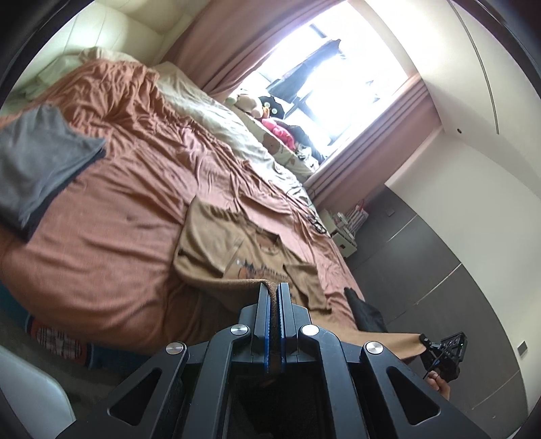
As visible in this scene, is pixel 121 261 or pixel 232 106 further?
pixel 232 106

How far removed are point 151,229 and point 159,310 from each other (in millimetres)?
186

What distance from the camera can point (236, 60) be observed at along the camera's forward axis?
3.964 feet

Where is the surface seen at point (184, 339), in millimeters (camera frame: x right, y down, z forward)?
(-137, 163, 275)

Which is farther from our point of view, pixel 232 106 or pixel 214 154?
pixel 232 106

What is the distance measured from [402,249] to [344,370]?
6.785 ft

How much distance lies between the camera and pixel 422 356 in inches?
15.57

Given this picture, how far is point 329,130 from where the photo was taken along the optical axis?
8.771 feet

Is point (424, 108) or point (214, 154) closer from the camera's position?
point (214, 154)

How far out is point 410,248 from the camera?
5.464 ft

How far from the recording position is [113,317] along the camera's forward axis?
0.211 metres

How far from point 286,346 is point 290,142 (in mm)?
2115

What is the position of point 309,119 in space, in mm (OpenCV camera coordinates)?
(514, -1598, 2546)

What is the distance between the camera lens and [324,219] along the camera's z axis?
6.867 feet

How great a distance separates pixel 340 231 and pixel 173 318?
73.84 inches

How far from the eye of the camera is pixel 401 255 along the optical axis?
67.17 inches

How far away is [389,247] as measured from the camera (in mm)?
1850
